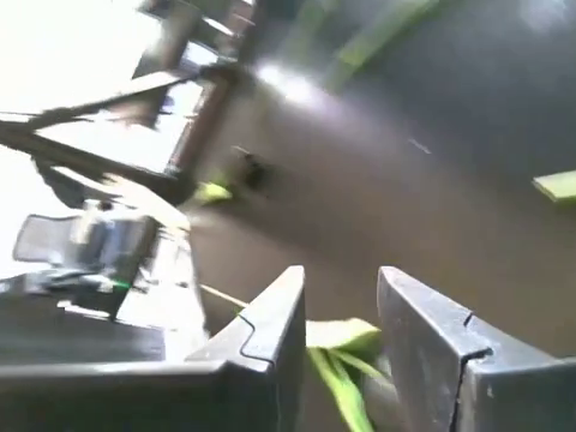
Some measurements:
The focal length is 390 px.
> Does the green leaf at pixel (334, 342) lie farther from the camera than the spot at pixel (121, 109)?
No.
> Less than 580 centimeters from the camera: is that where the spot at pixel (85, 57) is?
Yes.
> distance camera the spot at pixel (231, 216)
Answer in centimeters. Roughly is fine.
About 47 centimeters.
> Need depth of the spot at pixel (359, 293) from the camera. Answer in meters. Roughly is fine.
About 0.25 meters.
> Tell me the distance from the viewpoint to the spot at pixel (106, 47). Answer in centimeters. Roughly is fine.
About 285 centimeters.
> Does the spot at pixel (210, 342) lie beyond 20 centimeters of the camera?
No.
